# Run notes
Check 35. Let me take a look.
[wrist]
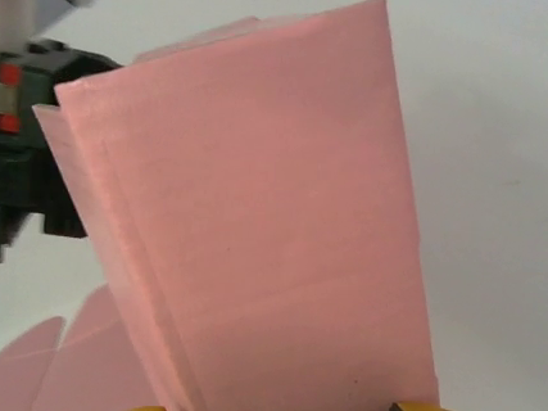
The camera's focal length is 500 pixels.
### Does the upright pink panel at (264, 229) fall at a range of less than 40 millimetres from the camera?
No

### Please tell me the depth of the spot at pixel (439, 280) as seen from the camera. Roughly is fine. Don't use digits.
Three hundred forty-five millimetres

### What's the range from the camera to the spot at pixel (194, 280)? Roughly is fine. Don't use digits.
Seventy-nine millimetres

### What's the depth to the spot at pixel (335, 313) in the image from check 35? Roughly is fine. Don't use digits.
Eighty-four millimetres

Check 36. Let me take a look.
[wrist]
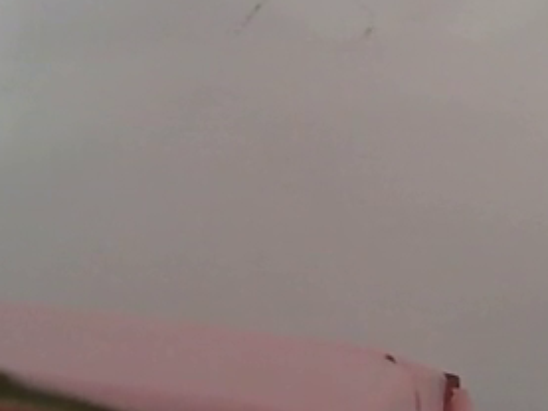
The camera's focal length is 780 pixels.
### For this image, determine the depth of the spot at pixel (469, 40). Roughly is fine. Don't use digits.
Two hundred thirty-one millimetres

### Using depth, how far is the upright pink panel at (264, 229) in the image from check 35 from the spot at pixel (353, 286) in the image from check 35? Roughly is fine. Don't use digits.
Eighteen millimetres

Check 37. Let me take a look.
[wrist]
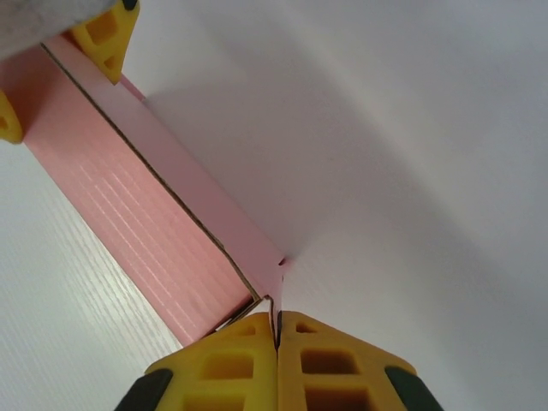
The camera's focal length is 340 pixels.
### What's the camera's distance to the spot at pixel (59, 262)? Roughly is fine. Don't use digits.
Two hundred twelve millimetres

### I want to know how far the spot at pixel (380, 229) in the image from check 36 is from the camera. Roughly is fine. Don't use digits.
Two hundred thirteen millimetres

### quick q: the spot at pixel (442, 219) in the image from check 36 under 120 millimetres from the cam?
No

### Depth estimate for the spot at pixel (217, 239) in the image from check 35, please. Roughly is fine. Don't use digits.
Seventy-eight millimetres

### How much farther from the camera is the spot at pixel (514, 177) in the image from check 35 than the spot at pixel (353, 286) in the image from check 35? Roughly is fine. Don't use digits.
Two hundred ninety-six millimetres

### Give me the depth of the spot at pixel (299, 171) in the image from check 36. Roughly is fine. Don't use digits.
Two hundred twenty-six millimetres

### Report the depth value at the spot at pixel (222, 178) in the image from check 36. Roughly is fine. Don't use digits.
Two hundred thirty-one millimetres

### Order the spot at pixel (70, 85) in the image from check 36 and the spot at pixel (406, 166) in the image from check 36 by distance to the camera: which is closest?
The spot at pixel (406, 166) in the image from check 36

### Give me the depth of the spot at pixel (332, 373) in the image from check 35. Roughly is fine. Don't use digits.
Eighty-six millimetres

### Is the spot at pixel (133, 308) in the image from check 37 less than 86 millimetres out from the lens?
No

